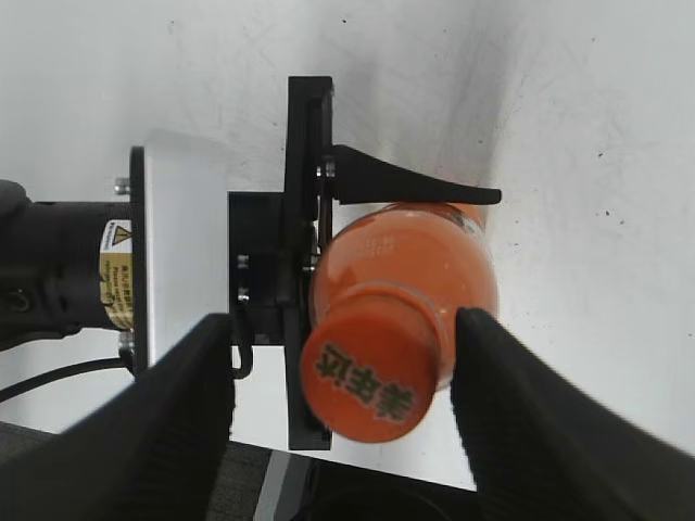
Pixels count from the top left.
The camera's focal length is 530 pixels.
Should the hand be moved left or right to match up with the bottle? -> right
Up or down, and how much, to bring the fingers in line with the bottle in the wrist camera picture? Round it. -> up: 1 cm
